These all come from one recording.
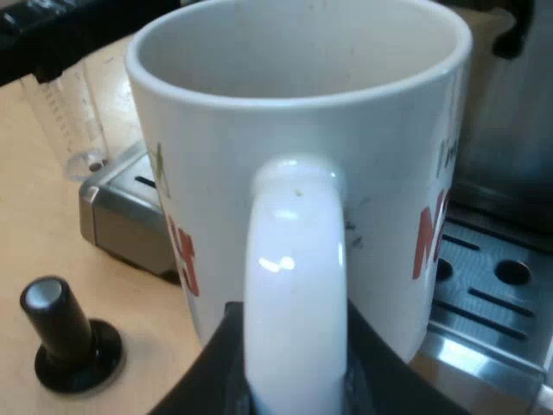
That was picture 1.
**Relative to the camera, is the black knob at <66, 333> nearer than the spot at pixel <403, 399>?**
No.

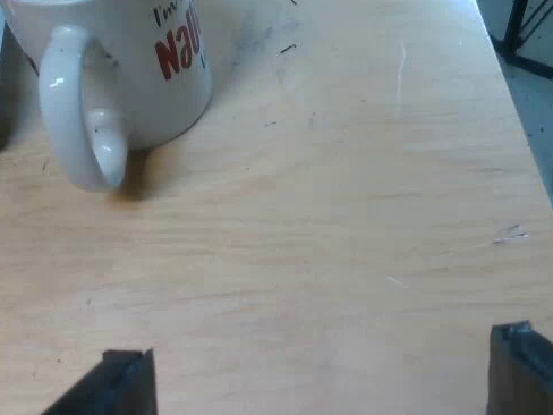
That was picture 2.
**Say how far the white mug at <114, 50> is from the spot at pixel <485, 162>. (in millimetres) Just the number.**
179

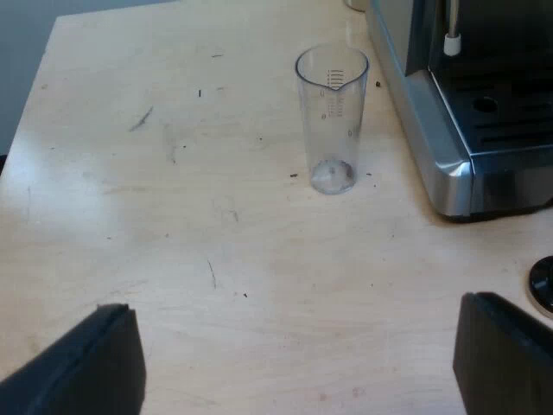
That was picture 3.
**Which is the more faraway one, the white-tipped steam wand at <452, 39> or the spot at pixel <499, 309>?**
white-tipped steam wand at <452, 39>

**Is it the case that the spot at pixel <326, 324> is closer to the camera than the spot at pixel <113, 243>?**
Yes.

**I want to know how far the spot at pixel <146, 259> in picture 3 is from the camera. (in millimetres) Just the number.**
412

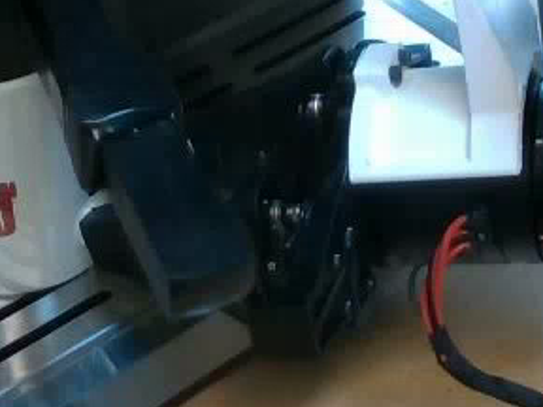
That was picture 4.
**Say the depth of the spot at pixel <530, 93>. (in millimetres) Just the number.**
334

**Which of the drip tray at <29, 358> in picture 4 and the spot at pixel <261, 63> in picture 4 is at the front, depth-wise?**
drip tray at <29, 358> in picture 4

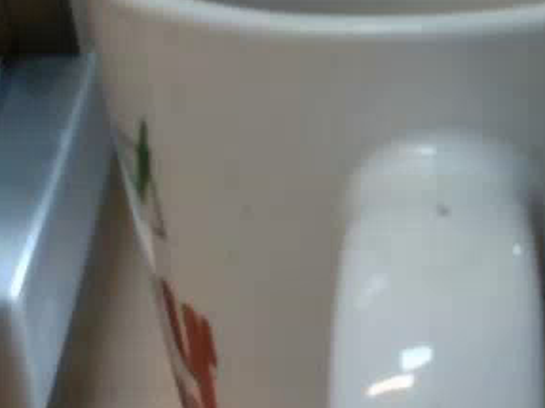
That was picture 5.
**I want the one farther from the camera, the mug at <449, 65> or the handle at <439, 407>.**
mug

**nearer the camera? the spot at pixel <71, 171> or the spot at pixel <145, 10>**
spot at pixel <145, 10>

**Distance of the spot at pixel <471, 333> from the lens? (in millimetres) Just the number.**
89

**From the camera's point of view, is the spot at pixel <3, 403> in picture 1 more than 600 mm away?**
No.

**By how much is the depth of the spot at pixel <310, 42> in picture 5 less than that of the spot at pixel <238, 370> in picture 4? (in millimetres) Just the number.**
347

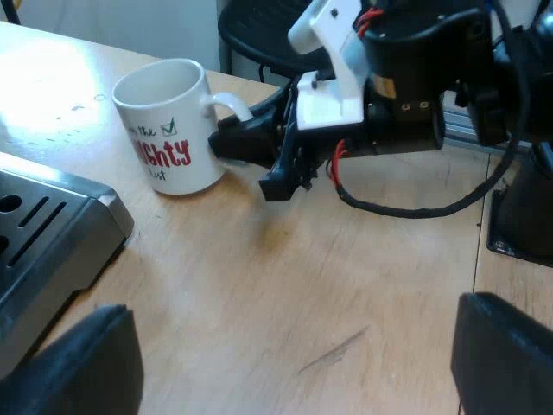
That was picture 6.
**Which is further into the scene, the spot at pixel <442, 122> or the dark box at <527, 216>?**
dark box at <527, 216>

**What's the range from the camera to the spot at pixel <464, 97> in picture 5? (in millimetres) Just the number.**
108

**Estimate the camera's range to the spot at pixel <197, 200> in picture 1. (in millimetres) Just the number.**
122

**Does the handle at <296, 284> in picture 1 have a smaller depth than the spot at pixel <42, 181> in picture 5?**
Yes.

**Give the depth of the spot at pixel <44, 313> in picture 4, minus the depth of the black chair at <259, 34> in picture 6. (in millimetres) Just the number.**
-733

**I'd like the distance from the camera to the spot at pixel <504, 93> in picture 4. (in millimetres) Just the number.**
328

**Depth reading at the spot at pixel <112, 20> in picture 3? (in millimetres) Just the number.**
660

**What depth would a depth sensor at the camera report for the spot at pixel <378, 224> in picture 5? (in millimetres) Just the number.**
100

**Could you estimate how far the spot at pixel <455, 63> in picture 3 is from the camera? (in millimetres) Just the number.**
441

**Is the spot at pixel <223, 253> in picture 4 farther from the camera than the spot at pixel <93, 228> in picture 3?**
No.

